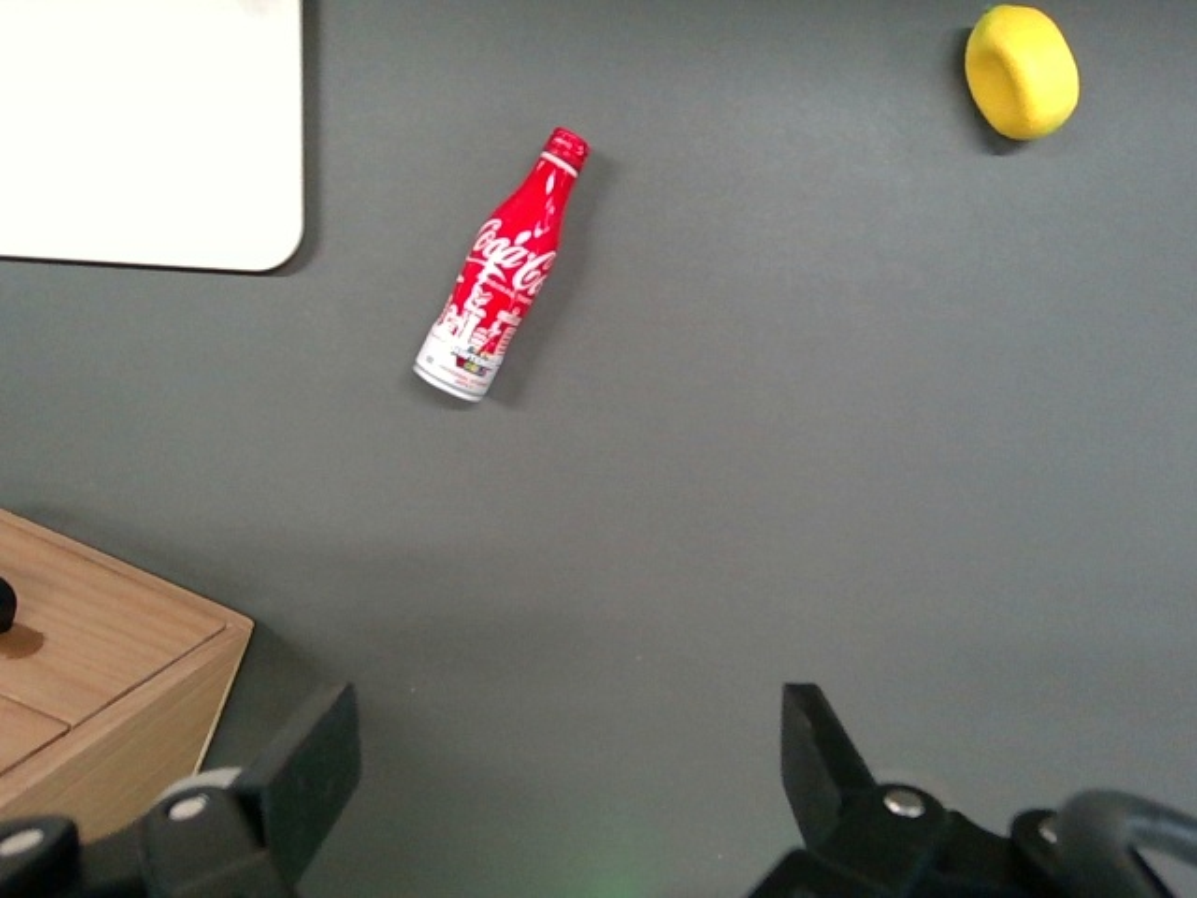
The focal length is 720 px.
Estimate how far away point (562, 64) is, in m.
0.488
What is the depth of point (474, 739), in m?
0.568
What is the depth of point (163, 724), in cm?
47.2
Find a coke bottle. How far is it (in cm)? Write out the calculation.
Location: (498, 274)
Edges: (443, 391), (575, 133)
Size in pixels = sqrt((575 - 443)^2 + (391 - 133)^2) = 290 px
Actual size ≈ 18.8 cm
Depth = focal length * actual size / size in pixels = 720 * 18.8 / 290 = 46.7 cm
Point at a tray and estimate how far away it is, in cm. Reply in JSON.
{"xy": [152, 131], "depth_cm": 50.3}
